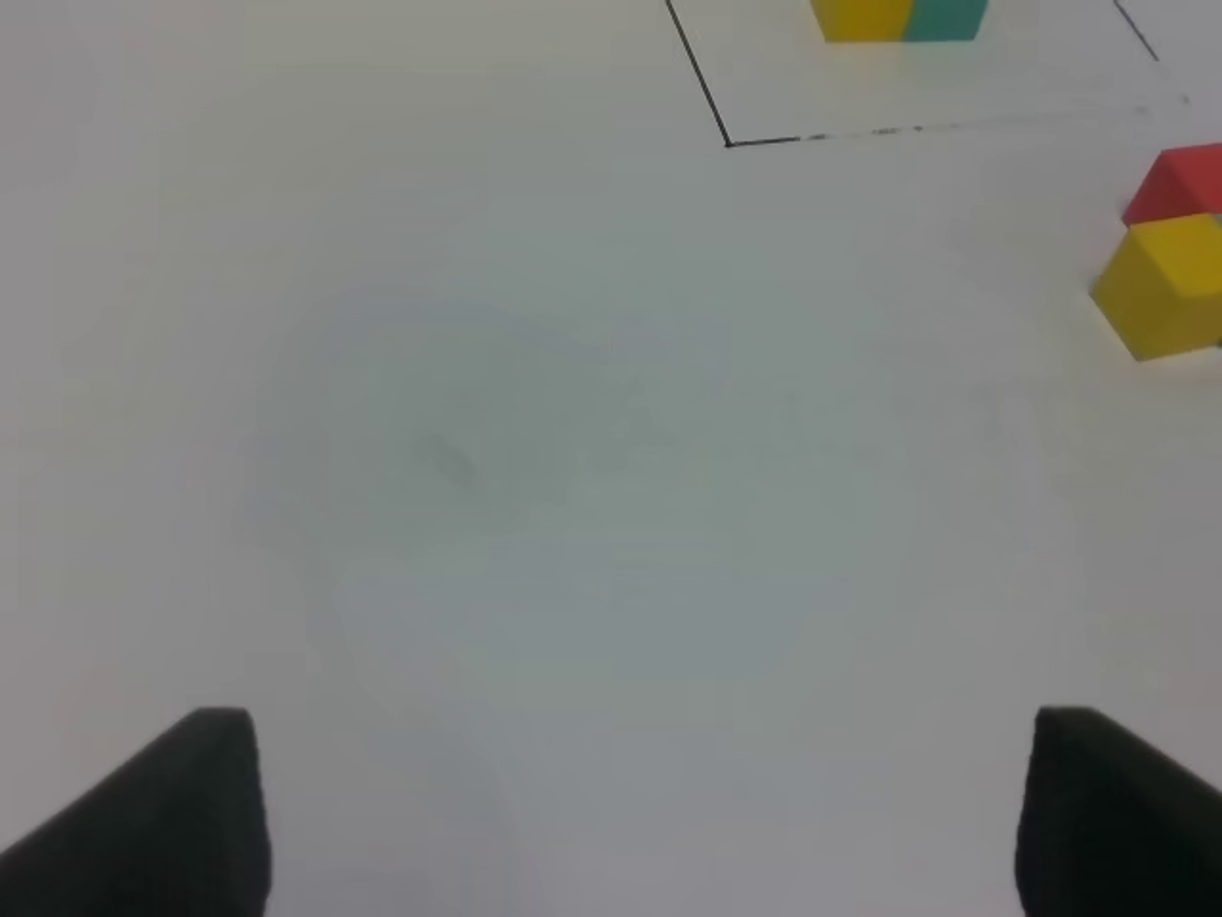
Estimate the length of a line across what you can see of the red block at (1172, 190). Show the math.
Physical size ≈ 2.7 cm
Edge pixels: (1168, 151), (1176, 216)
Size in pixels = √((1176 − 1168)² + (216 − 151)²) = 65 px
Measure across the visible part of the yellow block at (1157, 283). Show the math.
Physical size ≈ 5.1 cm
Edge pixels: (1157, 222), (1157, 356)
Size in pixels = 356 − 222 = 134 px
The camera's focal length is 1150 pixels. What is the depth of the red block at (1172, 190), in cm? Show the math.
Distance from the camera = focal length × physical size ÷ size in pixels = 1150 × 2.7 ÷ 65 = 47.8 cm
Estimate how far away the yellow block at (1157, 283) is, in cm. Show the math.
Distance from the camera = focal length × physical size ÷ size in pixels = 1150 × 5.1 ÷ 134 = 43.8 cm
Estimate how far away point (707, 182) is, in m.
0.50
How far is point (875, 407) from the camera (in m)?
0.43
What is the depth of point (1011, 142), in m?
0.53
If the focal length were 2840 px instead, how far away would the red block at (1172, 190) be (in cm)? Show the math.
Distance from the camera = focal length × physical size ÷ size in pixels = 2840 × 2.7 ÷ 65 = 118.0 cm
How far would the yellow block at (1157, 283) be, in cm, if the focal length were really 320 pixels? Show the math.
Distance from the camera = focal length × physical size ÷ size in pixels = 320 × 5.1 ÷ 134 = 12.2 cm
